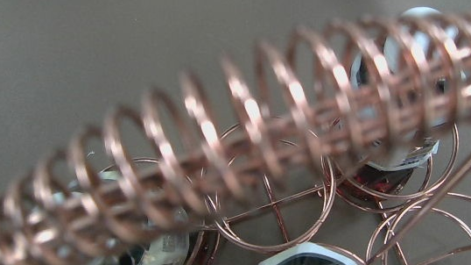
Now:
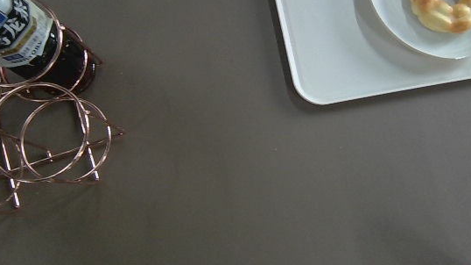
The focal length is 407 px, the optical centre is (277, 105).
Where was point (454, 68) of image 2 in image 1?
out of view
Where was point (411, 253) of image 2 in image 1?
out of view
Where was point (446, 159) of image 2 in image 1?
out of view
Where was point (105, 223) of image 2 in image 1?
out of view
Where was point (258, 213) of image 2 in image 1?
out of view
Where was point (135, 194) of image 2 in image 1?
out of view
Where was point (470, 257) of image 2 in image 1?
out of view
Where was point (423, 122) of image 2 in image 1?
out of view
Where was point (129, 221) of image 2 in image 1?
out of view
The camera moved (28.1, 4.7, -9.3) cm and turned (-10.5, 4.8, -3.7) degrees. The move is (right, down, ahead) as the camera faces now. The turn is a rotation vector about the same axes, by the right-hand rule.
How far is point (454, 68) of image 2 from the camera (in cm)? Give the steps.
Match in image 1: out of view, so can't triangulate
Depth ≈ 51.4 cm
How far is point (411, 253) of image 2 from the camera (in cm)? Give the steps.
Match in image 1: out of view, so can't triangulate
Depth ≈ 46.5 cm
